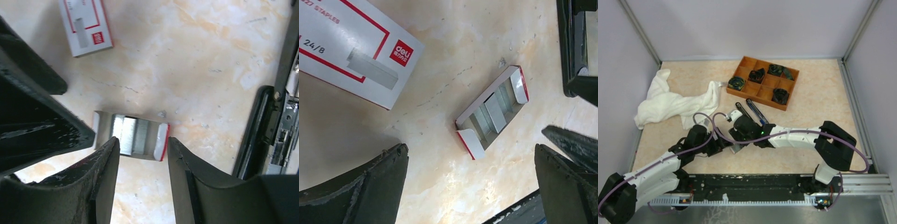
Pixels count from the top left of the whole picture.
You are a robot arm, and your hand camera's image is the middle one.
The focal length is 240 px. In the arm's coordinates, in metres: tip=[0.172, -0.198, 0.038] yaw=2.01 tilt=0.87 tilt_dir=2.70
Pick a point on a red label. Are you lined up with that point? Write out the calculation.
Red label: at (401, 52)
Going straight down, the gripper lands at: (440, 134)
Error right in the image ≈ -0.031 m
Error up in the image ≈ 0.059 m
Image right, in the arm's axes = (cos(yaw), sin(yaw)) = (cos(2.01), sin(2.01)) = (-0.425, 0.905)
Image up, in the arm's axes = (-sin(yaw), cos(yaw)) = (-0.905, -0.425)
Move = error right × image right + error up × image up = -0.031 × (-0.425, 0.905) + 0.059 × (-0.905, -0.425) = (-0.040, -0.053) m
Goal = tip + move = (0.172, -0.198) + (-0.040, -0.053) = (0.132, -0.251) m
Length of the move = √((-0.040)² + (-0.053)²) = 0.066 m
Lined up (within 0.02 m)? 0.066 ≥ 0.02, so no
